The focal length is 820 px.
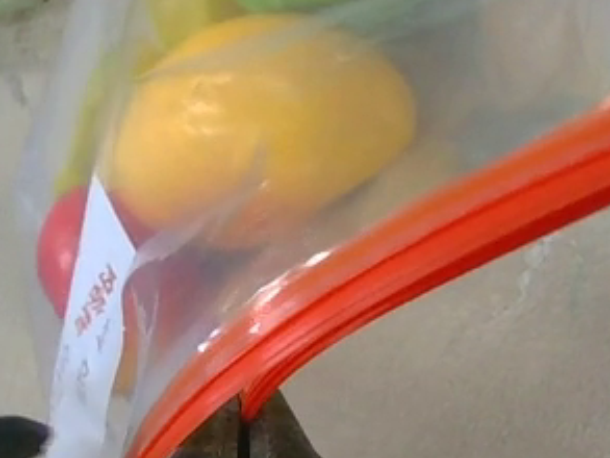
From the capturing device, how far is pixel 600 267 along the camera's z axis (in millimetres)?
208

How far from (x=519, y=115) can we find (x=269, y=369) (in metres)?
0.133

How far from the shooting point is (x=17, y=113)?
504 mm

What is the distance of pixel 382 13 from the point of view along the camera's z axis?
0.248m

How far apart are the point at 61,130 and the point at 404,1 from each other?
249mm

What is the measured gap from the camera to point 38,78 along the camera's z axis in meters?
0.480

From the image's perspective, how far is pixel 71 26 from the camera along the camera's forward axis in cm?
44.9

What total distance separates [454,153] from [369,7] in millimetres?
53

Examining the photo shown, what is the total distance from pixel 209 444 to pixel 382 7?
17.3cm

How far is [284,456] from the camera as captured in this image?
0.104 m

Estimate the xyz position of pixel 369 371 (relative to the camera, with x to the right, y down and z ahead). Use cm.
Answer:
(2.1, 4.6, 26.4)

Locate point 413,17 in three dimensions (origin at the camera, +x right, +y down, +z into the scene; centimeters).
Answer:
(3.1, -6.1, 24.6)

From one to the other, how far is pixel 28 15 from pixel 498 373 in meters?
0.388

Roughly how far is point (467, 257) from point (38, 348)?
384 millimetres

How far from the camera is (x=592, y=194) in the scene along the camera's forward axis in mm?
111

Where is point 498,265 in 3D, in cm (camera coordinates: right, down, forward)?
(5.3, 1.0, 23.1)

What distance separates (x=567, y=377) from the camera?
0.695 ft

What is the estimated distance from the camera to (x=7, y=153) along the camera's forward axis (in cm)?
51.3
